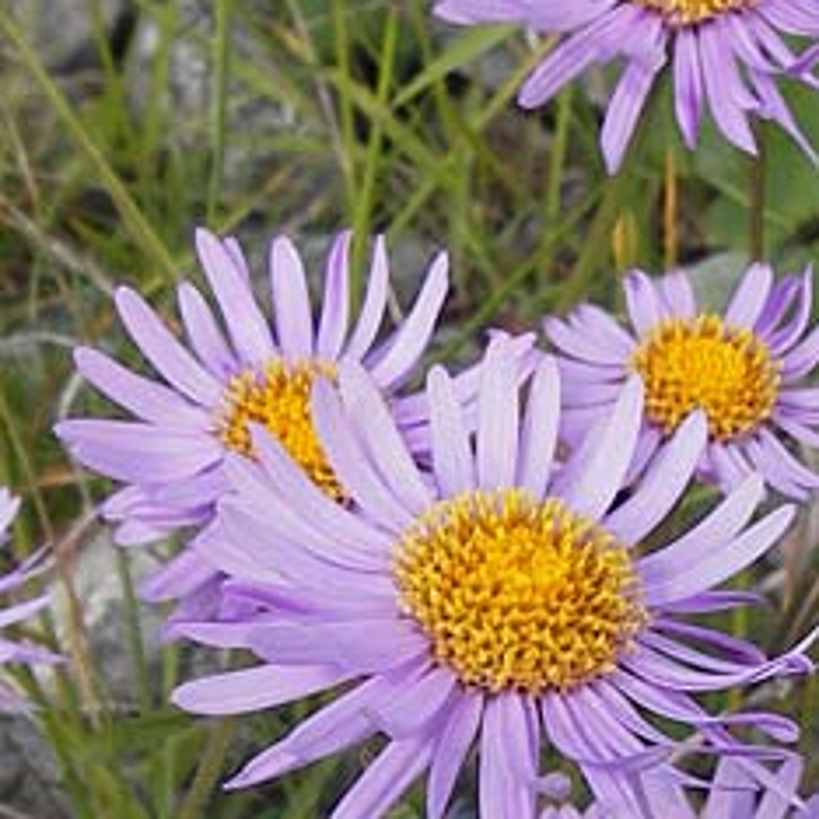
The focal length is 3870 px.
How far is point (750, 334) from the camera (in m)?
0.279
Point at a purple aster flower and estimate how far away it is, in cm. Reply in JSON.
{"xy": [484, 603], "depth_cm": 22.8}
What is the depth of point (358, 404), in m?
0.231
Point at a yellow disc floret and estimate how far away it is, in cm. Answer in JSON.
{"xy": [519, 593], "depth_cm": 22.8}
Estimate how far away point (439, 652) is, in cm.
22.6
